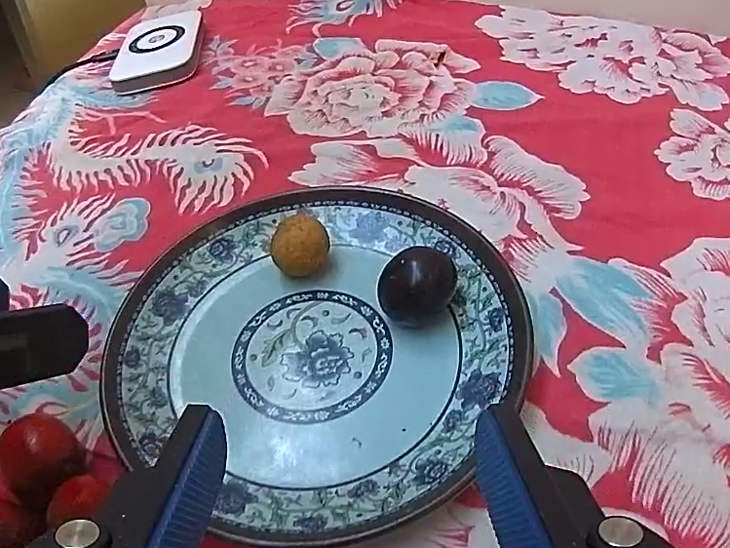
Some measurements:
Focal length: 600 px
Q1. Would pushing the yellow-brown fruit seen at (299, 245) to the right, as seen from the camera, move it toward the dark purple fruit seen at (416, 289)?
A1. Yes.

Q2. Were the dark purple fruit seen at (416, 289) and the yellow-brown fruit seen at (299, 245) swapped, would the camera then see the dark purple fruit seen at (416, 289) to the right or left of the yellow-brown fruit seen at (299, 245)?
A2. Left.

Q3. After mirroring the image top-to-bottom, is the blue-and-white patterned plate seen at (197, 282) on the right or left side?
A3. Left.

